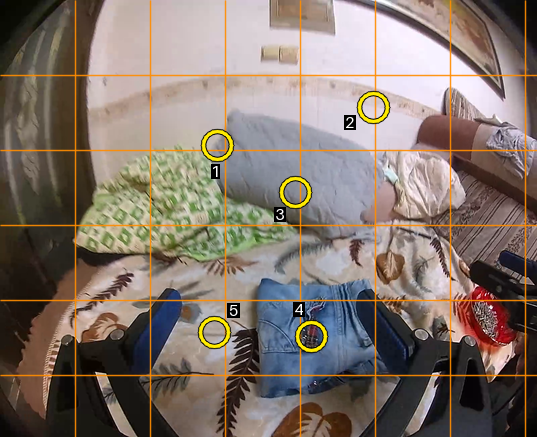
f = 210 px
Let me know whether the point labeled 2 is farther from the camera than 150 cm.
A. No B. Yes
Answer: A
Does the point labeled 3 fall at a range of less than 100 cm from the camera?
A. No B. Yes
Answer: B
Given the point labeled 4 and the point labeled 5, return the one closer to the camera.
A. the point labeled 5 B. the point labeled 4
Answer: B
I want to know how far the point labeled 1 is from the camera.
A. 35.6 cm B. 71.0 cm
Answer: B
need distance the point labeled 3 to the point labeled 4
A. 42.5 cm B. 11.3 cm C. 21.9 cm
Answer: A
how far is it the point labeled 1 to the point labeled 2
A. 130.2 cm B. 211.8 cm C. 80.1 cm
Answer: C
